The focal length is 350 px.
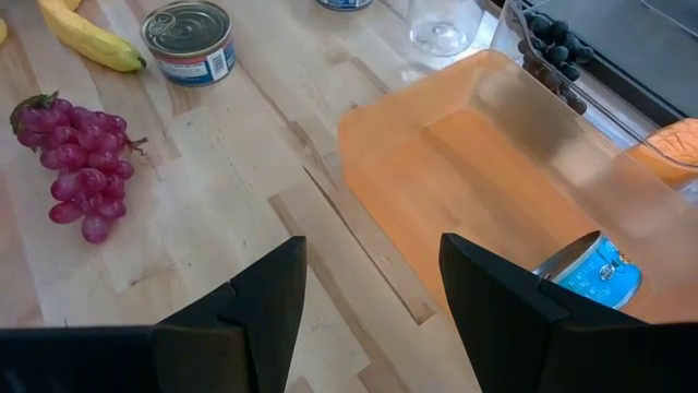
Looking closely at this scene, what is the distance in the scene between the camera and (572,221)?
1.050ft

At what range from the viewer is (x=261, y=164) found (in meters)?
0.326

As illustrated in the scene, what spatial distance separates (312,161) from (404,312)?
0.156 meters

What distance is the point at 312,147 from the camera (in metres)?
0.340

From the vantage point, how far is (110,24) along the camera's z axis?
40.6 centimetres

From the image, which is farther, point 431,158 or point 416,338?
point 431,158

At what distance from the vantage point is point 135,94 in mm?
357

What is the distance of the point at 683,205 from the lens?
0.844 ft

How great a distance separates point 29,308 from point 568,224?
0.435m

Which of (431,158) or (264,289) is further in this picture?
(431,158)

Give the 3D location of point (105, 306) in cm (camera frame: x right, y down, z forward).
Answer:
(-17.5, 8.2, 25.5)

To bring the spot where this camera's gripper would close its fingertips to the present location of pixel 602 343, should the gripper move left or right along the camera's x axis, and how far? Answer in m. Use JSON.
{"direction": "right", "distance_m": 0.026}

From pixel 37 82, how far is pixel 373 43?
35.8 cm

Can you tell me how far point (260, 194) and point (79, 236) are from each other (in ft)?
0.474

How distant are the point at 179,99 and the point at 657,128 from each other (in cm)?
51.0

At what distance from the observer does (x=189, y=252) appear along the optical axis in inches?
11.02

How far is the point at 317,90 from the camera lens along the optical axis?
0.379 m

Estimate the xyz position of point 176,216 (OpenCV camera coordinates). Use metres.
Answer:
(-0.142, 0.020, 0.294)

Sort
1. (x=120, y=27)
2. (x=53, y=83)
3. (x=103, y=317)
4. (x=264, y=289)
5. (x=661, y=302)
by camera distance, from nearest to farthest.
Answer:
1. (x=264, y=289)
2. (x=103, y=317)
3. (x=661, y=302)
4. (x=53, y=83)
5. (x=120, y=27)

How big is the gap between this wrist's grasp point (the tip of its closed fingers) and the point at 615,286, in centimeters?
17.7

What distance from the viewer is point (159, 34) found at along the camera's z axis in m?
0.343

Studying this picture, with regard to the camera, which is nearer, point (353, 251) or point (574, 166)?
point (353, 251)

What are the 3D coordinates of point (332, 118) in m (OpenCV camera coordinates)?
(-0.015, -0.075, 0.360)

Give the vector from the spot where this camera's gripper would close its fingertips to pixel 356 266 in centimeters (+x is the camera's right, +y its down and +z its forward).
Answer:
(-0.3, 4.0, 17.6)

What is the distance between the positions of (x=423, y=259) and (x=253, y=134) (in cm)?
19.6

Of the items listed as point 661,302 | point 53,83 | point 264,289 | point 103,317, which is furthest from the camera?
point 53,83

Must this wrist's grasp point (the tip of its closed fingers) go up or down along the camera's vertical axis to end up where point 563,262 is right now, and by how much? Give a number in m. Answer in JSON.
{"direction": "down", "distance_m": 0.027}
